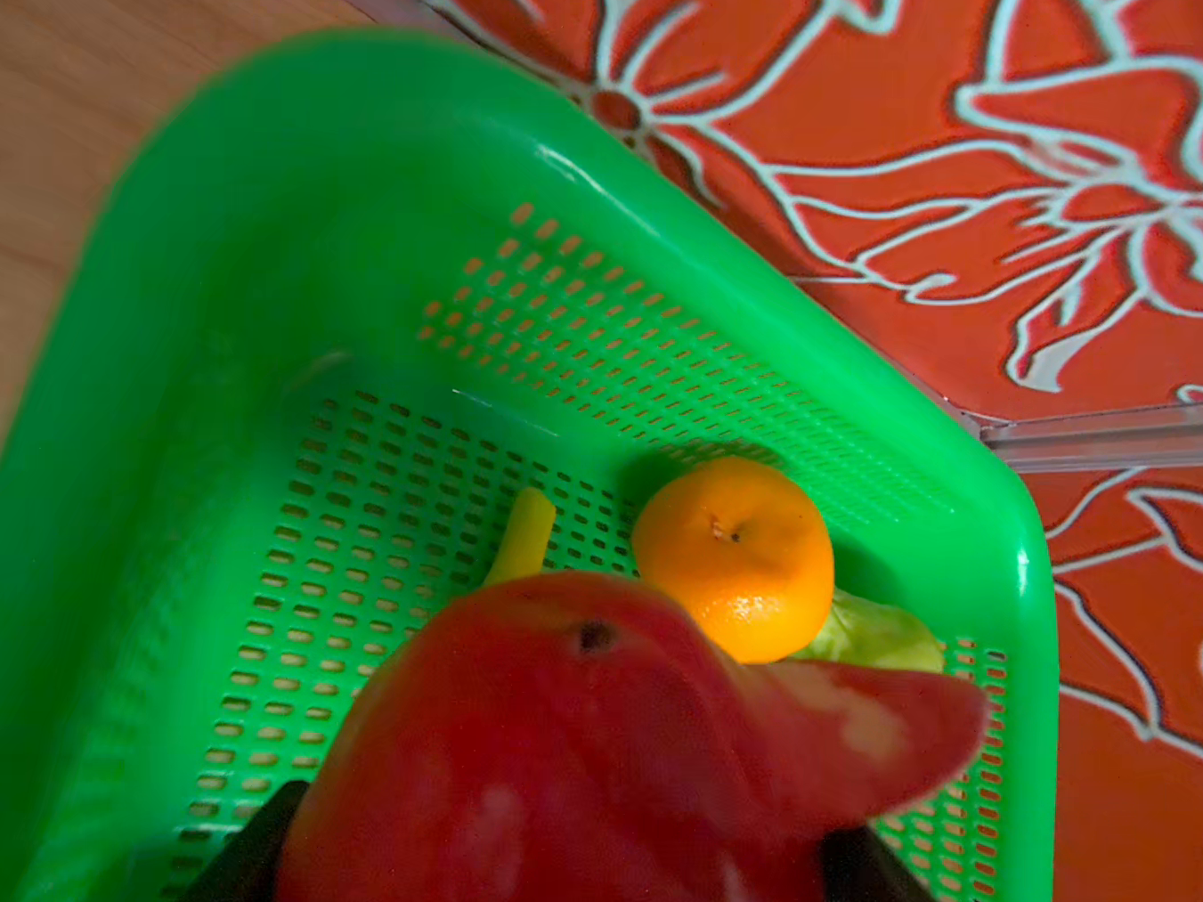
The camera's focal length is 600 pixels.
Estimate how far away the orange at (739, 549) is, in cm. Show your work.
True size ≈ 8.3 cm
Edge pixels: (667, 484), (823, 623)
Size in pixels = √((823 - 667)² + (623 - 484)²) = 209 px
Distance from the camera = focal length × true size / size in pixels = 600 × 8.3 / 209 = 23.8 cm
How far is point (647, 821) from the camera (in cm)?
6.3
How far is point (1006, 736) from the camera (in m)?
0.285
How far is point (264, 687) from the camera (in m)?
0.181
